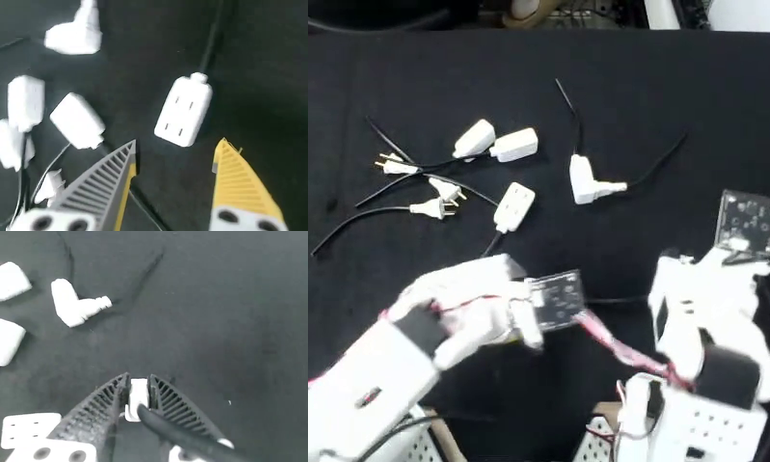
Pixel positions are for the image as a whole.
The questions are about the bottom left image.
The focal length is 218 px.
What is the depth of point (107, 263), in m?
0.293
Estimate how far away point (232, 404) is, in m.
0.230
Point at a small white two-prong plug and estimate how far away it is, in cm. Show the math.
Location: (137, 400)
Opposite edges: (128, 400), (149, 400)
Span in pixels = 149 - 128 = 21 px
Real span: about 1.1 cm
Distance = focal length * real span / span in pixels = 218 * 1.1 / 21 = 11.4 cm
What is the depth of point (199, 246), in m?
0.296
